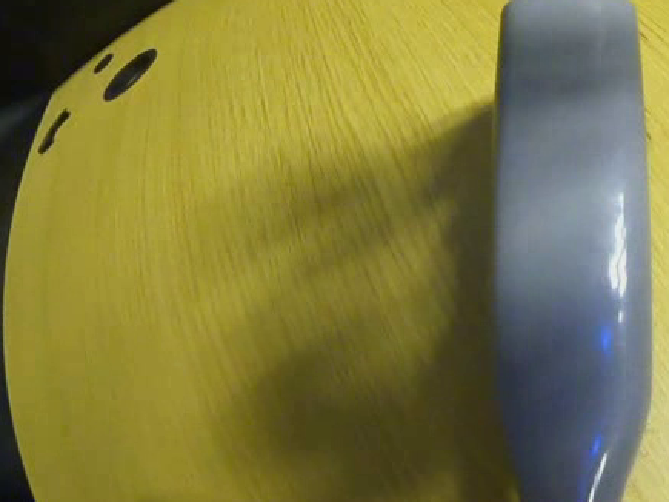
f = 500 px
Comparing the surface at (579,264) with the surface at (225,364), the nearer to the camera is the surface at (579,264).
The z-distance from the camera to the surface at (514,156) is 8.4 cm.
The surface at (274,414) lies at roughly 17.2 cm from the camera.
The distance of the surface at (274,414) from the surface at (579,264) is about 13.2 cm.
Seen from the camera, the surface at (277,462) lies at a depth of 16.8 cm.
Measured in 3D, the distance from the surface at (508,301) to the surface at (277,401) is 11.7 cm.
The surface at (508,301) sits 8.1 cm from the camera.
